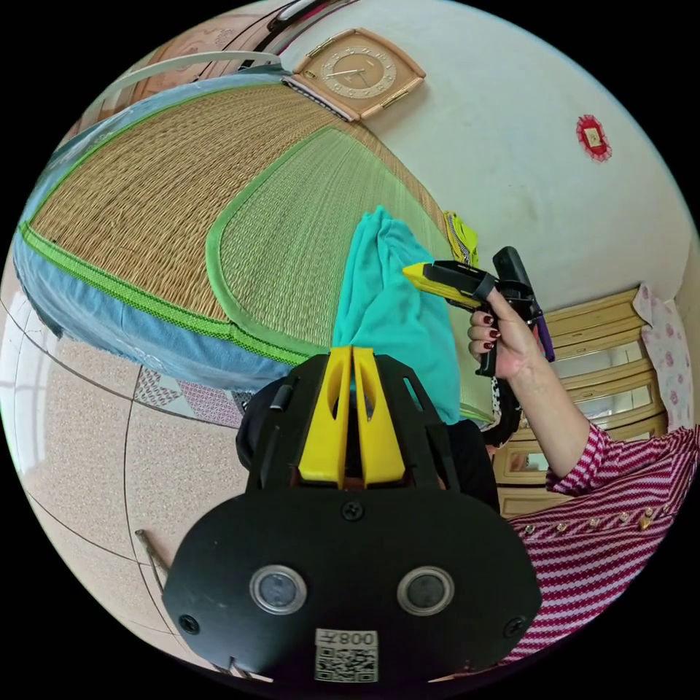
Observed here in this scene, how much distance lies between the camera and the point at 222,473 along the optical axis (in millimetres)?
527

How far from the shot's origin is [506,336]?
0.20 m

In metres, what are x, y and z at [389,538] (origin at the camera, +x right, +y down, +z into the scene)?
(0.009, 0.047, 0.040)

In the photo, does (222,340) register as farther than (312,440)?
Yes

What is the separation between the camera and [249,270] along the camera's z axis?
173 mm

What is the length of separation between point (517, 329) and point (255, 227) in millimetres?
319

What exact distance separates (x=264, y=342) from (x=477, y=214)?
116.3 centimetres

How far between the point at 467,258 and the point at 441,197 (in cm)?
38.1

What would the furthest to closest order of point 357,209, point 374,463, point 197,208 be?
point 357,209 > point 197,208 > point 374,463

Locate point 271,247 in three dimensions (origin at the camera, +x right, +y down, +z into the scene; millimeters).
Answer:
(-90, -120, 196)

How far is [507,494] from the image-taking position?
1.02 m

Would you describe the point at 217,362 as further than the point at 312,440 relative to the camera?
Yes

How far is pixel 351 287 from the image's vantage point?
24.9cm

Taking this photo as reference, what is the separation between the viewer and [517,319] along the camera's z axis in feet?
0.63

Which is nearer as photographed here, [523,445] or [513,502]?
[513,502]

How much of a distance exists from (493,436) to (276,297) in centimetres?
103.4

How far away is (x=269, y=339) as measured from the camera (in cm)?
17.7

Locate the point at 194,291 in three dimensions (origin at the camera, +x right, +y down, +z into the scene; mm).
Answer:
(-134, -55, 137)

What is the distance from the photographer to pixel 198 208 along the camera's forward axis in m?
0.14

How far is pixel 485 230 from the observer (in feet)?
2.77

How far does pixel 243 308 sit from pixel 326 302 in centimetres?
9.7

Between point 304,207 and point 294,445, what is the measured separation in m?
0.30

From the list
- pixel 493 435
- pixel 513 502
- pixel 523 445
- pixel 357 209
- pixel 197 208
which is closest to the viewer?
pixel 197 208
